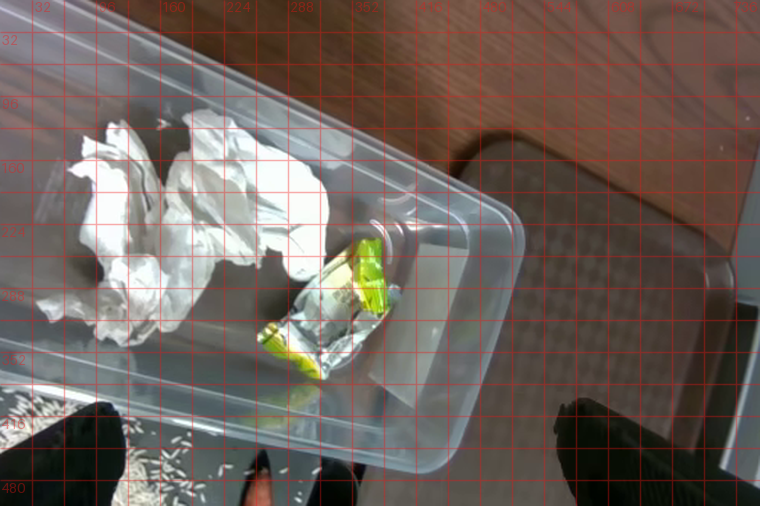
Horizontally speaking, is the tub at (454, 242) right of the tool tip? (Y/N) Y
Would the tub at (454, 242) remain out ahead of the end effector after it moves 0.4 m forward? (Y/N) N
